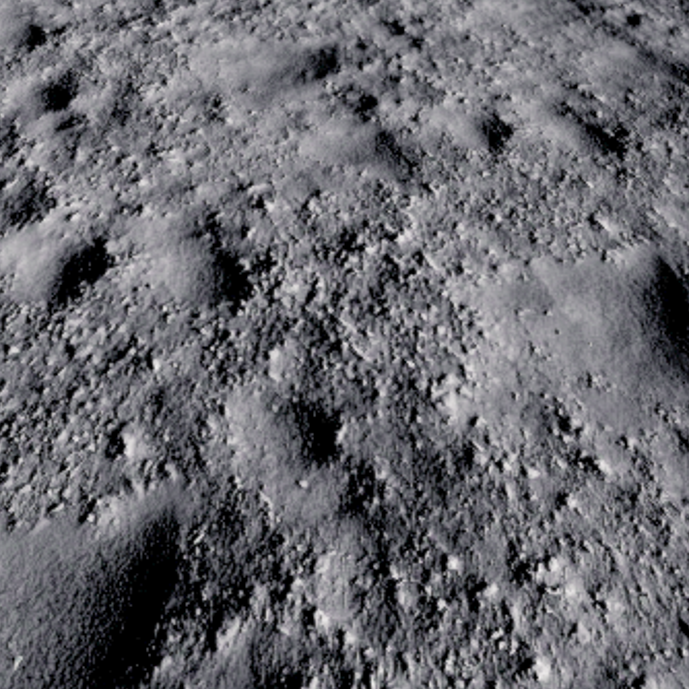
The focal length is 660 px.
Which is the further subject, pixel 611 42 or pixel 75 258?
pixel 611 42

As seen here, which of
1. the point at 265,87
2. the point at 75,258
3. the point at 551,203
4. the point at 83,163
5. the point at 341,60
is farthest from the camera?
the point at 341,60

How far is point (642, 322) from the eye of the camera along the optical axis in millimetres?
4878

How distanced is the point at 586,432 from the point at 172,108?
4362 millimetres

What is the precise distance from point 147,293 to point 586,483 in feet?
9.38

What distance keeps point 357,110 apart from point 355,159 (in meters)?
0.89

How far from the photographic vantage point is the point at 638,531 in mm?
3759

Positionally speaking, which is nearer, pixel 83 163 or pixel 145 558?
pixel 145 558

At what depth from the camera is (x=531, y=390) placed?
4280 mm

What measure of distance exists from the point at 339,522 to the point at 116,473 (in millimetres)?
1198

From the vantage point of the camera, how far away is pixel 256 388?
155 inches

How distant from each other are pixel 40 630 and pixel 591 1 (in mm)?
9907

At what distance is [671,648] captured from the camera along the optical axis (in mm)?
3377

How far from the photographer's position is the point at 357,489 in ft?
11.9

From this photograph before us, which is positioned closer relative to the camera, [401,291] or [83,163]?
[401,291]

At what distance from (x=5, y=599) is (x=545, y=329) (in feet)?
11.8

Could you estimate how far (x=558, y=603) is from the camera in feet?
11.2

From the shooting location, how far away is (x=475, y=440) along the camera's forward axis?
156 inches

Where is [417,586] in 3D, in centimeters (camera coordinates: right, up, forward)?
(32, -114, 334)

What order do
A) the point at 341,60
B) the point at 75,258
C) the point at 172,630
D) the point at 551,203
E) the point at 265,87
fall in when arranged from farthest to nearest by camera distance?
the point at 341,60, the point at 265,87, the point at 551,203, the point at 75,258, the point at 172,630

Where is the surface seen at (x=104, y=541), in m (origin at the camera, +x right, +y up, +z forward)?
(-1.20, -0.97, 3.21)

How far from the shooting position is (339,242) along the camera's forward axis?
4.94 meters

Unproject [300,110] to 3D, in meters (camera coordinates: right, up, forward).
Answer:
(-0.45, 2.25, 6.17)
